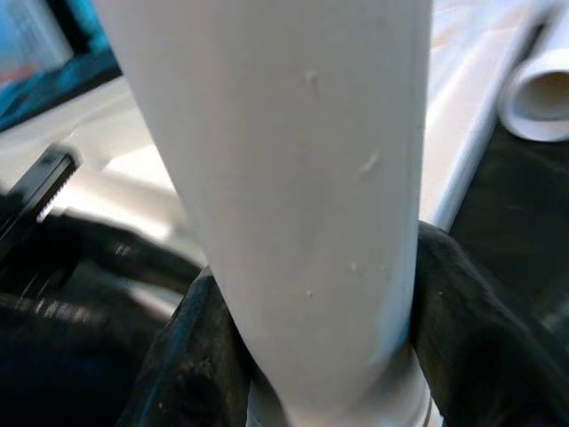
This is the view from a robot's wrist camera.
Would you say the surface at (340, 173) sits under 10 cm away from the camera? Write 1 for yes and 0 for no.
1
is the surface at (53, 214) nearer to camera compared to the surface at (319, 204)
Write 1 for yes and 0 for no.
0
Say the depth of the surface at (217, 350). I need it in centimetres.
5.8 cm
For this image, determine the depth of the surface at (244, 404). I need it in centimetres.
6.6 cm
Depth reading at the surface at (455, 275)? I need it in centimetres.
6.1 cm
